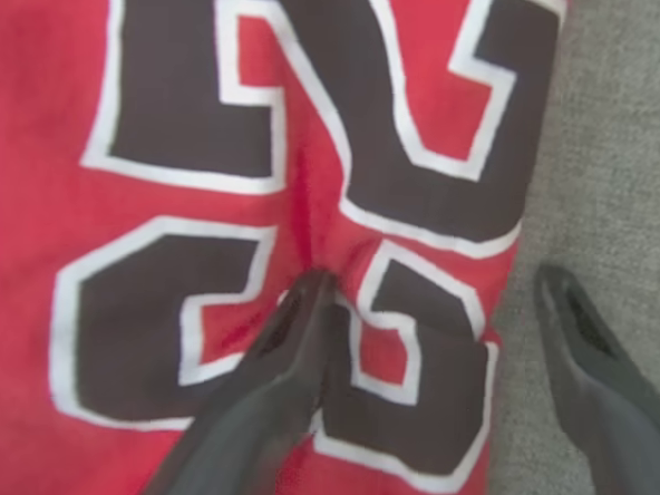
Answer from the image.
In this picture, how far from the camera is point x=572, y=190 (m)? approximately 0.085 m
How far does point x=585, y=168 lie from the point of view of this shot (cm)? approximately 8.4 cm
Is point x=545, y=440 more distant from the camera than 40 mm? yep
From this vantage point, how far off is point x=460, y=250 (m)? approximately 0.087 m
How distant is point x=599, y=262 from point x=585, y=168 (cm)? approximately 1.6 cm
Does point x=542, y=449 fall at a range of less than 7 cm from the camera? nope
